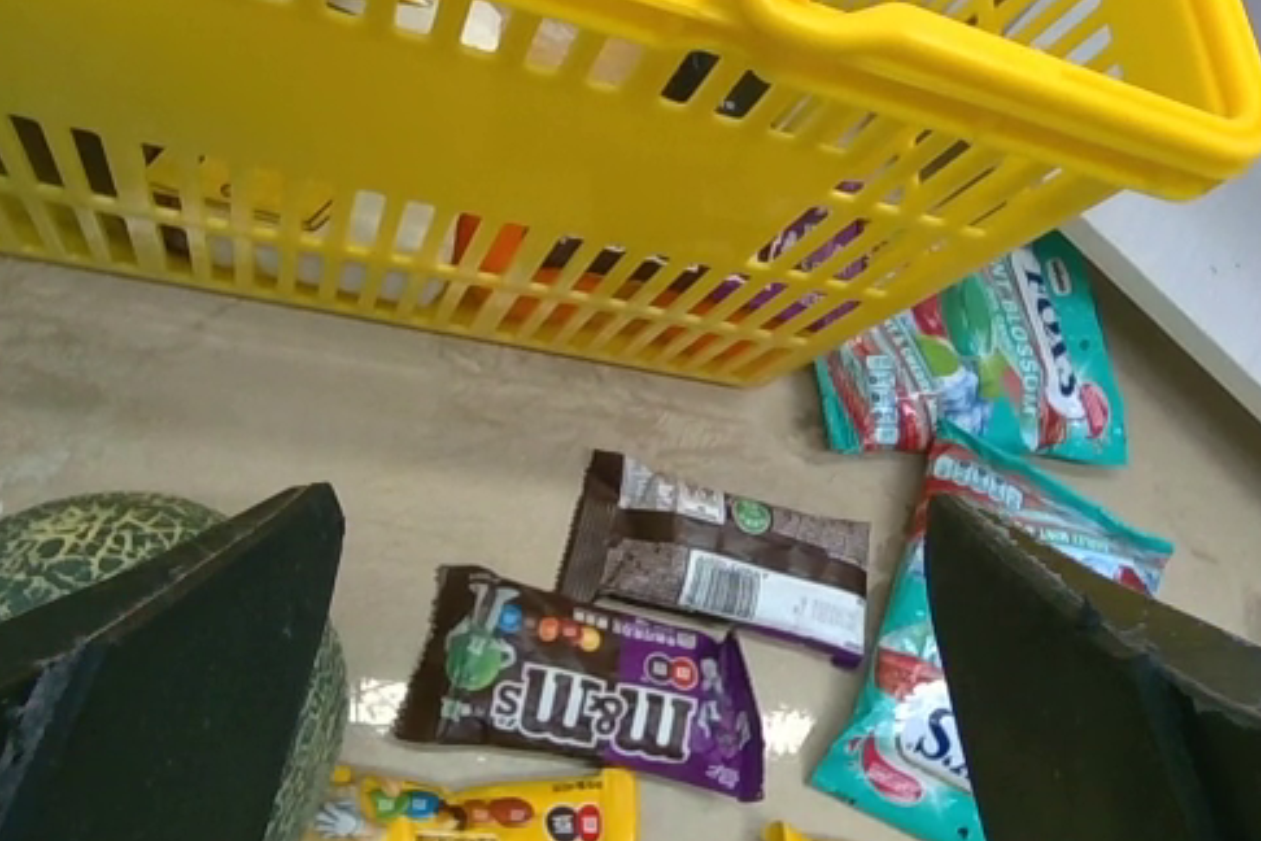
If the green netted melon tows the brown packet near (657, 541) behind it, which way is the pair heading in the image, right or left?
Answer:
left
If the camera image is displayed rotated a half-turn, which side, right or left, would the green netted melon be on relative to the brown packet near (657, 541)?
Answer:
right
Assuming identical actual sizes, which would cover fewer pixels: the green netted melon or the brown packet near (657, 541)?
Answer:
the brown packet
